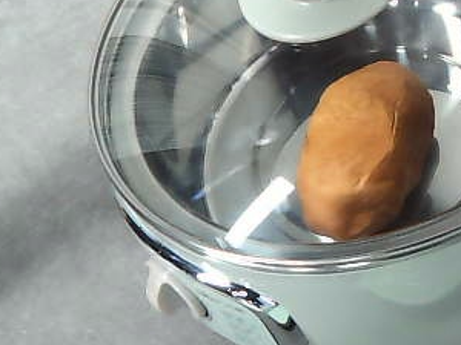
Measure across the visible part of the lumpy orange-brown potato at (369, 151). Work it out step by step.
Actual size: about 5.8 cm
Edges: (308, 133), (423, 168)
Size in pixels = sqrt((423 - 308)^2 + (168 - 133)^2) = 120 px
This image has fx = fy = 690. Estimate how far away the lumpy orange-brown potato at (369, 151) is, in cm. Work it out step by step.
Depth = focal length * actual size / size in pixels = 690 * 5.8 / 120 = 33.4 cm
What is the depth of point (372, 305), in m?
0.28
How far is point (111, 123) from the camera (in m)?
0.34
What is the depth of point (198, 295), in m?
0.31
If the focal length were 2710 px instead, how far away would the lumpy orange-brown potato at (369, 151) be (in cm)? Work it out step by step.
Depth = focal length * actual size / size in pixels = 2710 * 5.8 / 120 = 131.0 cm
